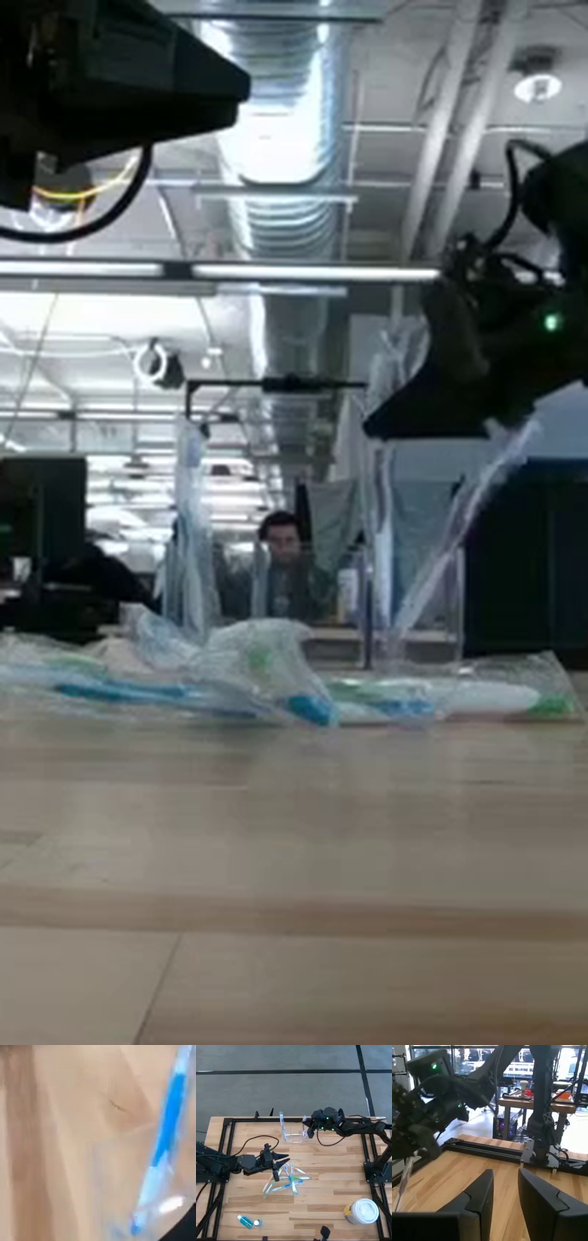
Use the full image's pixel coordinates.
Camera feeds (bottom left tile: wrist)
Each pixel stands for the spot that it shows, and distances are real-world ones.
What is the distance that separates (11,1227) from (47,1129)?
0.102 metres

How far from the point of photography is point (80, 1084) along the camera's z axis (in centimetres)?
44.2

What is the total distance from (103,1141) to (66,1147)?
0.108 feet

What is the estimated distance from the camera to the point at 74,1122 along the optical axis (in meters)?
0.401

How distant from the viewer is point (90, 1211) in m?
0.323

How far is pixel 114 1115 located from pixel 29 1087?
11.6 centimetres

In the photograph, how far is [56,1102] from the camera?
0.429 metres

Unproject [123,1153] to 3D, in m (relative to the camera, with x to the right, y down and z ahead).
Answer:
(0.022, 0.009, 0.354)

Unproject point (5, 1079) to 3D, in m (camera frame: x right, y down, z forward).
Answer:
(-0.097, -0.072, 0.485)

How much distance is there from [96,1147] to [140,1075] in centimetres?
10.3

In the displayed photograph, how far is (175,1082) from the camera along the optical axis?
0.754ft

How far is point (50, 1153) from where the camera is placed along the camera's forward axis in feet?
1.249

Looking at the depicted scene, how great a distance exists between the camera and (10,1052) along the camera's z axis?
523 mm

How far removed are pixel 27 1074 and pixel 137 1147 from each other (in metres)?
0.187

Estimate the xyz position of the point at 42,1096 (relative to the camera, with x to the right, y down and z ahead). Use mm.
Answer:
(-54, -49, 444)

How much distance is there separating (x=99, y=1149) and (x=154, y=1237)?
10.5cm

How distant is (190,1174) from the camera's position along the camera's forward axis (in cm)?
31.6

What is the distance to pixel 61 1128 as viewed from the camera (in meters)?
0.399
